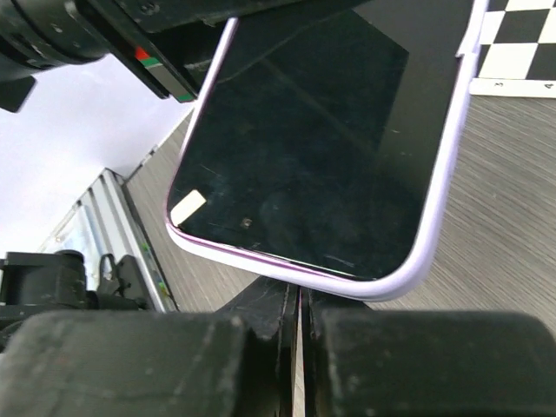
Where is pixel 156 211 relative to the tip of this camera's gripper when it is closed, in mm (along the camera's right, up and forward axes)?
(-172, 13, 375)

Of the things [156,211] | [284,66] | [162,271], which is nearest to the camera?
[284,66]

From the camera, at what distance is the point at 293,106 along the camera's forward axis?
10.3cm

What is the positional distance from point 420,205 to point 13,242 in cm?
73.7

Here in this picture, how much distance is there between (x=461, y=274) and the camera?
0.266 meters

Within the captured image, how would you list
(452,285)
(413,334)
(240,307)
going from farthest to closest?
(452,285) → (240,307) → (413,334)

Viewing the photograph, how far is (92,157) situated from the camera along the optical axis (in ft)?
2.068

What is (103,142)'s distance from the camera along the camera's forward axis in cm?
62.5

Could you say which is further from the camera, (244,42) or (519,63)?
(519,63)

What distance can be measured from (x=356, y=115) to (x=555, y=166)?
24.3cm

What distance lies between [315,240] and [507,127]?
275 mm

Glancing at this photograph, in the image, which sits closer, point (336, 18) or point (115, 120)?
point (336, 18)

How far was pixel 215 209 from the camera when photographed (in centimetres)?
10.3

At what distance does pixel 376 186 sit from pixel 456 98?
0.091ft

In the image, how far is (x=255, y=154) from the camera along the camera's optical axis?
103 mm

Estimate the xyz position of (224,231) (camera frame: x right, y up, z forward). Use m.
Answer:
(-0.014, -0.006, 0.100)

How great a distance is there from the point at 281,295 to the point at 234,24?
0.281 feet

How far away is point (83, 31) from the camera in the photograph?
15.1 centimetres

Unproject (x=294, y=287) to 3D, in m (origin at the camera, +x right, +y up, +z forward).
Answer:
(0.005, -0.020, 0.098)

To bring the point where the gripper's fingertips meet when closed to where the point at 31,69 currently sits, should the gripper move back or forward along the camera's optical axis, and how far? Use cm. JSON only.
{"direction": "forward", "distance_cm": 2.8}

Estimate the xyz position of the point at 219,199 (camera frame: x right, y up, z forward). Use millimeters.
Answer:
(-16, 2, 103)

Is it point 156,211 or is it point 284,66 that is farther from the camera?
point 156,211

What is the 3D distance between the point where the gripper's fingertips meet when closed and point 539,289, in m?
0.189

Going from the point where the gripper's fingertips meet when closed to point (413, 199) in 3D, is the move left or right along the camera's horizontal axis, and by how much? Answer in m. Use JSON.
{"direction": "right", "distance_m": 0.022}

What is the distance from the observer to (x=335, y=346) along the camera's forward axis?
0.033m

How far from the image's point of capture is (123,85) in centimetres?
58.8

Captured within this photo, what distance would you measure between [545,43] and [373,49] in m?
0.293
